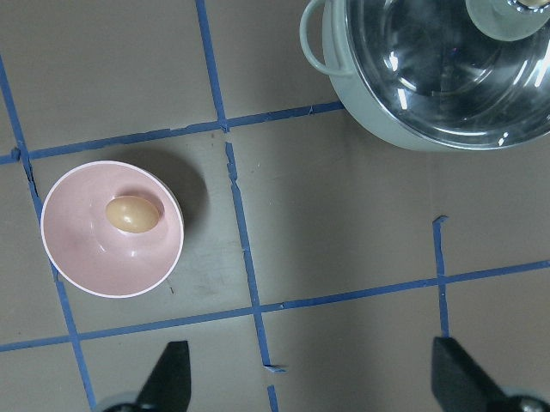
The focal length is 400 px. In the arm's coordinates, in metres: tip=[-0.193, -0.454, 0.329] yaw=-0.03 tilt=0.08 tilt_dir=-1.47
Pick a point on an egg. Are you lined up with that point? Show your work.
Egg: pixel (133, 214)
Going straight down, the gripper lands at: (284, 204)
Gap right in the picture ~ -0.172 m
Gap up in the picture ~ -0.002 m
Picture right, in the arm's axes = (cos(yaw), sin(yaw)) = (cos(-0.03), sin(-0.03)) = (1.000, -0.030)
Picture up, in the arm's axes = (-sin(yaw), cos(yaw)) = (0.030, 1.000)
Move = gap right * picture right + gap up * picture up = -0.172 * (1.000, -0.030) + (-0.002) * (0.030, 1.000) = (-0.172, 0.003) m
Goal = tip + move = (-0.193, -0.454) + (-0.172, 0.003) = (-0.365, -0.451) m
Length of the move = sqrt((-0.172)**2 + 0.003**2) = 0.172 m
Lined up (within 0.02 m)? 0.172 >= 0.02, so no
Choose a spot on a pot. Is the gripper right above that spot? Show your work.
Pot: pixel (378, 129)
Going straight down, the gripper lands at: (284, 204)
Gap right in the picture ~ 0.088 m
Gap up in the picture ~ 0.089 m
Picture right, in the arm's axes = (cos(yaw), sin(yaw)) = (cos(-0.03), sin(-0.03)) = (1.000, -0.030)
Picture up, in the arm's axes = (-sin(yaw), cos(yaw)) = (0.030, 1.000)
Move = gap right * picture right + gap up * picture up = 0.088 * (1.000, -0.030) + 0.089 * (0.030, 1.000) = (0.091, 0.086) m
Goal = tip + move = (-0.193, -0.454) + (0.091, 0.086) = (-0.102, -0.368) m
Length of the move = sqrt(0.091**2 + 0.086**2) = 0.125 m
Lined up (within 0.02 m)? 0.125 >= 0.02, so no
